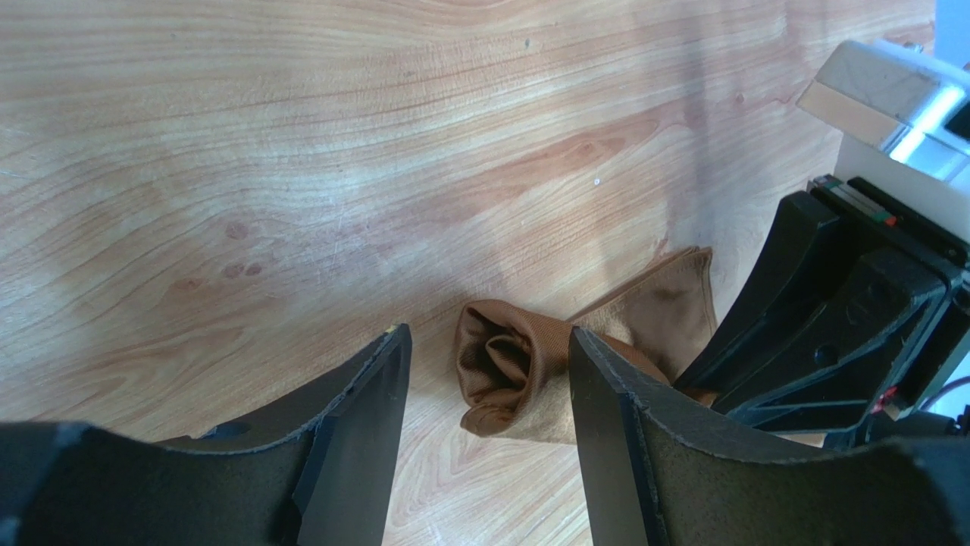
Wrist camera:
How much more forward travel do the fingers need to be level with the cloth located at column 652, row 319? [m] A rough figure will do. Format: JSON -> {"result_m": 0.06}
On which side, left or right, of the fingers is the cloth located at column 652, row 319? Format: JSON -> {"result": "right"}
